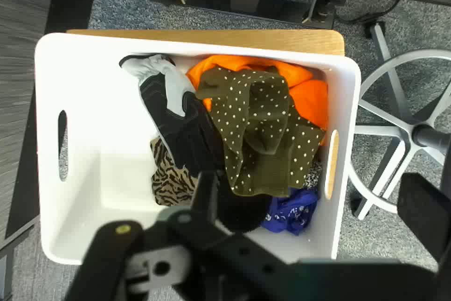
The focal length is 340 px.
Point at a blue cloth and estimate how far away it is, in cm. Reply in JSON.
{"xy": [292, 212], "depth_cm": 53.8}
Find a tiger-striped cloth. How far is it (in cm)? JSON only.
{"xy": [170, 179], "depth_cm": 55.6}
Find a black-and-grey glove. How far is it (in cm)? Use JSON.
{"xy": [179, 120], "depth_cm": 52.7}
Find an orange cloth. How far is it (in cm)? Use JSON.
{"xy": [310, 103], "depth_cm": 50.7}
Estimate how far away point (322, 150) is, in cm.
51.9
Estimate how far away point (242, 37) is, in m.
0.556
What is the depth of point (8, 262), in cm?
133.7
